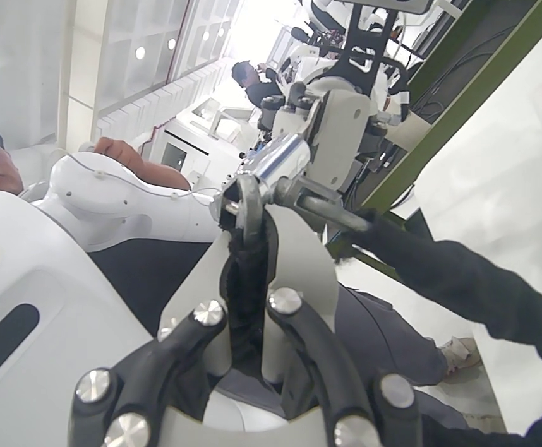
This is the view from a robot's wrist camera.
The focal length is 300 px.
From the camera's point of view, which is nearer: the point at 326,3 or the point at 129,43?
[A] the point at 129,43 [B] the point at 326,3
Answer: B
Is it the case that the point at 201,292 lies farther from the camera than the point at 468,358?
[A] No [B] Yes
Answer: A
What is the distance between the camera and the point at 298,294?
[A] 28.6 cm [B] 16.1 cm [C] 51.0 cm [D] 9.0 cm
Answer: D
